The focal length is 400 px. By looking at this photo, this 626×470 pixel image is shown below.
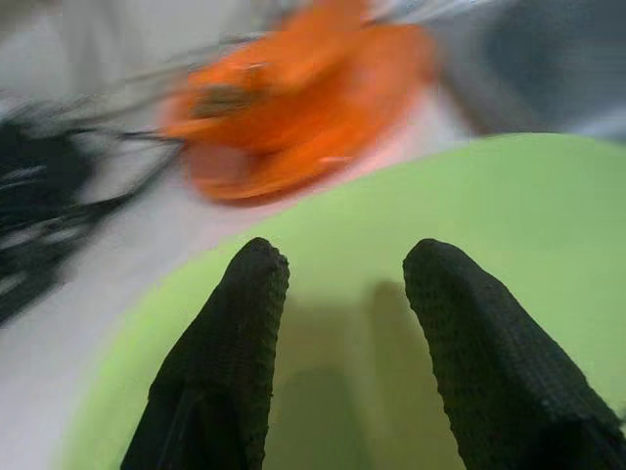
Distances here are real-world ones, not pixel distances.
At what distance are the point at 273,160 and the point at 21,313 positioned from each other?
0.781ft

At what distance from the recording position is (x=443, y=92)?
0.265 meters

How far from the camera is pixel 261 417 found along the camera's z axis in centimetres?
7.0

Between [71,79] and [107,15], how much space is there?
9.8 cm

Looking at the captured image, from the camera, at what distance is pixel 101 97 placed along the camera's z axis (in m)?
0.495

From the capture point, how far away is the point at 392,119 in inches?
9.96

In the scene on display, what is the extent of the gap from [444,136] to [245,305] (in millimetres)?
191

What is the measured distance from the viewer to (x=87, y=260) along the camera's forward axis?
0.329m

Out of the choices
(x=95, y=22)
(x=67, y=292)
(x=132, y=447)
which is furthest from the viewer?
(x=95, y=22)

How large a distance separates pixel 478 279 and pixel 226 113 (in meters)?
0.183

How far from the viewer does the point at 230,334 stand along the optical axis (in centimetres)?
6.7

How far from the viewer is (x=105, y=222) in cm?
36.9

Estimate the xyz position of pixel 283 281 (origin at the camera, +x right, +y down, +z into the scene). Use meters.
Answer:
(-0.008, 0.011, 0.100)

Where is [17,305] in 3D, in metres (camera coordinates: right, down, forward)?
(-0.242, 0.053, 0.315)

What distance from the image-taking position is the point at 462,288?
0.074 metres

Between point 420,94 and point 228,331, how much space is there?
0.246 meters

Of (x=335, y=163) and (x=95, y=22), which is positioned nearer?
(x=335, y=163)

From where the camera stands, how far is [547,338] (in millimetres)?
63

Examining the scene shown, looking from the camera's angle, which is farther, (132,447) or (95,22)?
(95,22)

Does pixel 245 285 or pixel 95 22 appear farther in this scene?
pixel 95 22

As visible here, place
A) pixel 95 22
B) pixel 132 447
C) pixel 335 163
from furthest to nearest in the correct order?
pixel 95 22 → pixel 335 163 → pixel 132 447

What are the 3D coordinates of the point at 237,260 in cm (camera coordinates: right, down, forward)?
(-1.9, 0.5, 9.3)

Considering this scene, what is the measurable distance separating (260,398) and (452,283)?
42 mm
